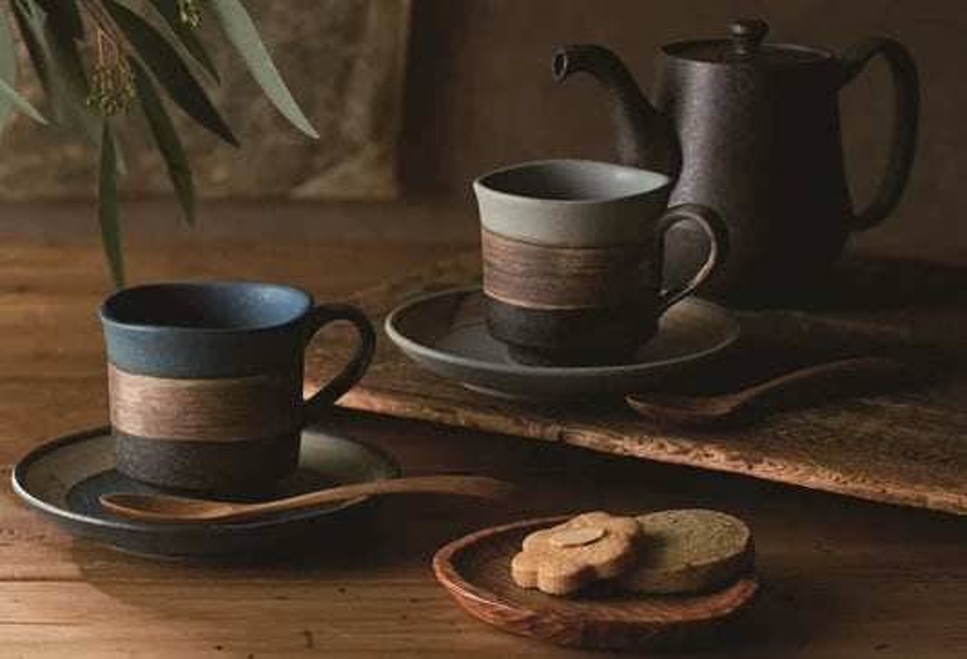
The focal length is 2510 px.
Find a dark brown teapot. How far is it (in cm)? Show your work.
Pixel: (755, 151)
Edge pixels: (566, 46), (875, 224)
Size in pixels = √((875 − 566)² + (224 − 46)²) = 357 px
True size ≈ 17.5 cm
Depth = focal length × true size / size in pixels = 2510 × 17.5 / 357 = 123.0 cm
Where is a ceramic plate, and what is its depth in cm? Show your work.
Pixel: (93, 474)
Edge pixels: (20, 496), (398, 474)
Size in pixels = √((398 − 20)² + (496 − 474)²) = 379 px
True size ≈ 15.1 cm
Depth = focal length × true size / size in pixels = 2510 × 15.1 / 379 = 100.0 cm
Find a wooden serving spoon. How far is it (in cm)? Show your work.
Pixel: (245, 512)
Edge pixels: (107, 509), (514, 487)
Size in pixels = √((514 − 107)² + (509 − 487)²) = 408 px
True size ≈ 15.7 cm
Depth = focal length × true size / size in pixels = 2510 × 15.7 / 408 = 96.6 cm
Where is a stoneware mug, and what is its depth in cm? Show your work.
Pixel: (216, 380)
Edge pixels: (111, 416), (372, 329)
Size in pixels = √((372 − 111)² + (416 − 329)²) = 275 px
True size ≈ 10.7 cm
Depth = focal length × true size / size in pixels = 2510 × 10.7 / 275 = 97.7 cm
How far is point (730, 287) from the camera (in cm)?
126.1
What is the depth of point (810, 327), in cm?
124.2
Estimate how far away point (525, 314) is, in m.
1.082
